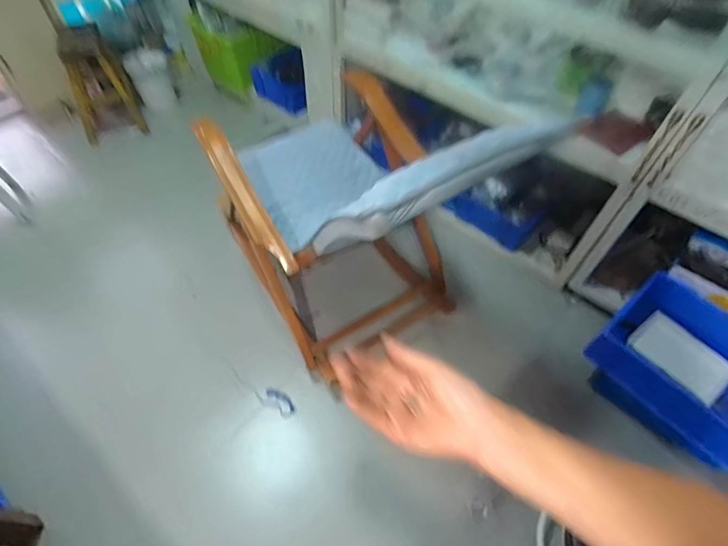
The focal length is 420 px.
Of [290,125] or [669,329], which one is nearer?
[669,329]

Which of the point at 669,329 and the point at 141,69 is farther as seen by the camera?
the point at 141,69

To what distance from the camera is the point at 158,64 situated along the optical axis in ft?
6.889

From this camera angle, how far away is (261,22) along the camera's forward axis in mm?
1851

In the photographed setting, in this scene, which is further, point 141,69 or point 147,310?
point 141,69

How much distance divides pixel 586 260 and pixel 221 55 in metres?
1.845

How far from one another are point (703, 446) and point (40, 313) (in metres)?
2.223

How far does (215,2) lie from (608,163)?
5.764 feet

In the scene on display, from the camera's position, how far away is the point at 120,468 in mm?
1213

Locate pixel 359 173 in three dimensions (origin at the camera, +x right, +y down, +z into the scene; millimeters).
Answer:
(-14, -338, 1428)

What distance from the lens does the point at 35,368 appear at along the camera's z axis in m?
1.450

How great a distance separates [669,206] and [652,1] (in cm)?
52.7

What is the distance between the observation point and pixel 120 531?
1.135m

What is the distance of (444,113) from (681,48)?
2.857 ft

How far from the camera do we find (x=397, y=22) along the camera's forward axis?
4.744ft

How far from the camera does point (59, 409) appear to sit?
52.27 inches

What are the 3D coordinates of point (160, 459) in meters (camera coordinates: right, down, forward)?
(-0.602, 0.555, 1.247)

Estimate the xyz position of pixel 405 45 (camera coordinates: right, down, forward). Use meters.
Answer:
(0.147, -0.799, 1.474)

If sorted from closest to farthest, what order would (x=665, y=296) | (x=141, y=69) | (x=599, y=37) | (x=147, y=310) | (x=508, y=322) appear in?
(x=599, y=37) < (x=665, y=296) < (x=147, y=310) < (x=508, y=322) < (x=141, y=69)

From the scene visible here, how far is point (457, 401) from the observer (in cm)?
34.0

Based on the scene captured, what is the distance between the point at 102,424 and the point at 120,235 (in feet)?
2.818

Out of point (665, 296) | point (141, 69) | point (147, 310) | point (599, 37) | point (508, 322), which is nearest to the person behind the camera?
point (599, 37)

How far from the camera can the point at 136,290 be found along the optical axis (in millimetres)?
1686
